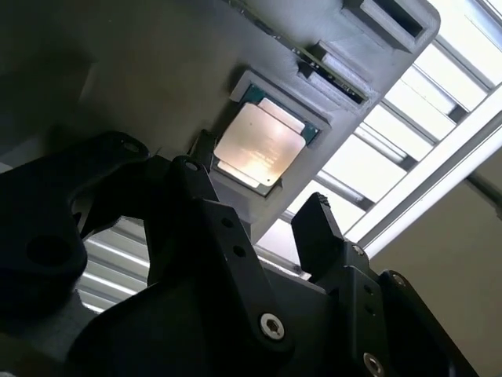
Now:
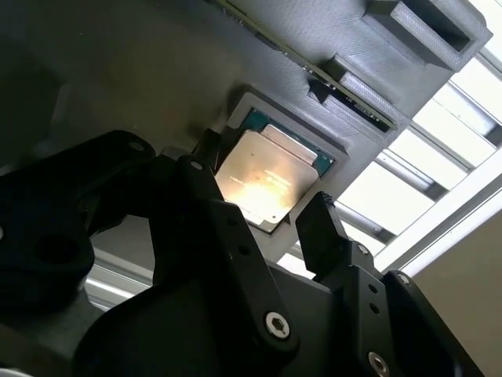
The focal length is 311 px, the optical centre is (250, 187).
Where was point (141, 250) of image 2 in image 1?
hidden
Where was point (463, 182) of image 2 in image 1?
[430, 154]
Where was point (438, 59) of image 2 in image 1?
[398, 43]
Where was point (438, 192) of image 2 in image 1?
[410, 164]
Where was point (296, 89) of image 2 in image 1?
[287, 69]
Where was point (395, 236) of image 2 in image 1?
[374, 204]
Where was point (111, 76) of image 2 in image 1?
[133, 56]
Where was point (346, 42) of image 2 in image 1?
[328, 30]
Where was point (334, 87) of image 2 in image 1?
[317, 65]
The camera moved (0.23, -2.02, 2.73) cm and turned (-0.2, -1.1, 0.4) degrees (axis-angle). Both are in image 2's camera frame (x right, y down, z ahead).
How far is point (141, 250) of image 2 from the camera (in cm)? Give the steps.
In image 1: hidden, so can't triangulate
Depth by eye ≈ 19.0 cm
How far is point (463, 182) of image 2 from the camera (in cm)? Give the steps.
In image 1: (430, 154)
Lens distortion: small
With the camera's turn undone = (430, 154) rotated by (0.2, 1.1, -0.4) degrees = (438, 151)
Shift in y = 151 - 182 = -31 px
Pixels from centre = 151 - 187 = -36 px
Depth = (focal length * move down - pixels from centre * move ahead) / shift = (311 * (-2.02) - (-36) * 2.73) / (-31) = (-628.22 - (-98.28)) / (-31) = -529.94 / (-31) = 17.1 cm
